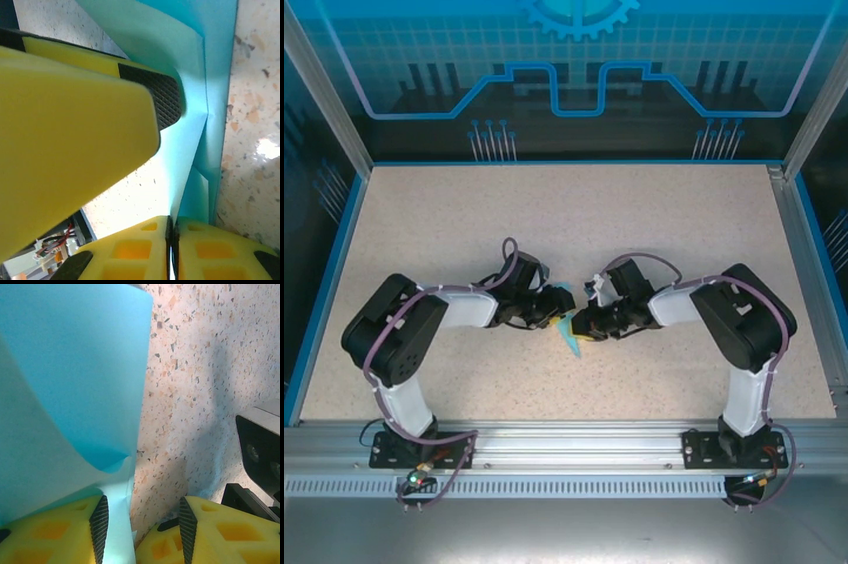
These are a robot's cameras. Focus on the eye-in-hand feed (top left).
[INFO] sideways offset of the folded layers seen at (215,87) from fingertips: right 0.01 m
